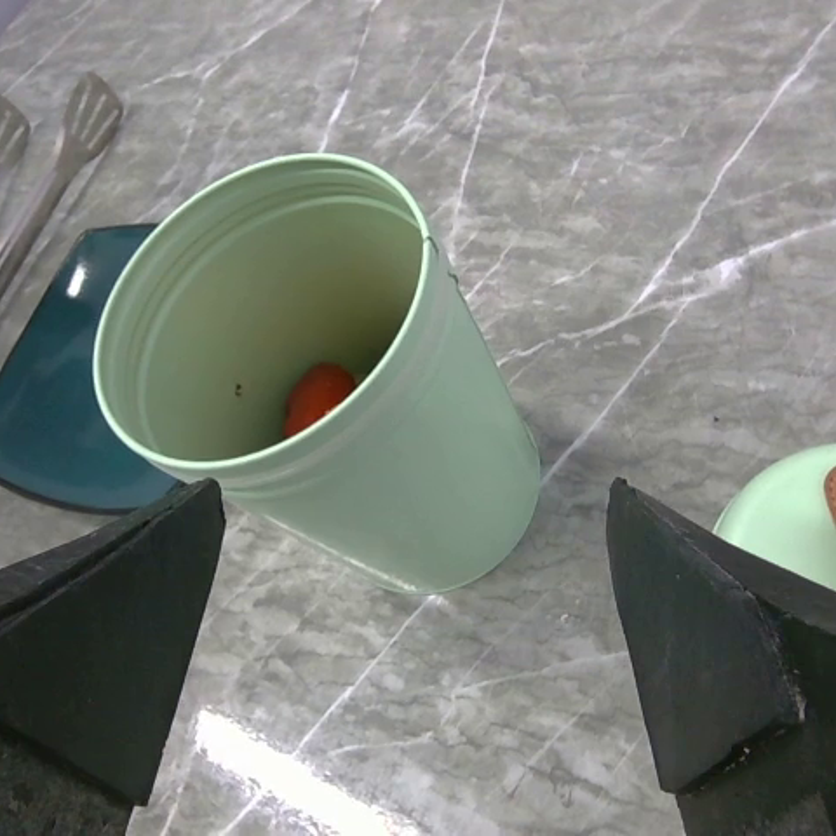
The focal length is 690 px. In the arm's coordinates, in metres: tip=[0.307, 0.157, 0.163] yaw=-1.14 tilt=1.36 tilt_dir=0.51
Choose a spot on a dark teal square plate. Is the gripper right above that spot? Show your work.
Dark teal square plate: at (40, 439)
Going straight down, the gripper lands at: (551, 623)
Gap right in the picture ≈ -0.284 m
Gap up in the picture ≈ 0.113 m
Picture right, in the arm's axes = (cos(yaw), sin(yaw)) = (cos(-1.14), sin(-1.14)) = (0.418, -0.909)
Picture up, in the arm's axes = (-sin(yaw), cos(yaw)) = (0.909, 0.418)
Move = gap right × picture right + gap up × picture up = -0.284 × (0.418, -0.909) + 0.113 × (0.909, 0.418) = (-0.016, 0.305) m
Target = tip + move = (0.307, 0.157) + (-0.016, 0.305) = (0.291, 0.462) m
Length of the move = √((-0.016)² + 0.305²) = 0.305 m
Lined up (within 0.02 m)? 0.305 ≥ 0.02, so no
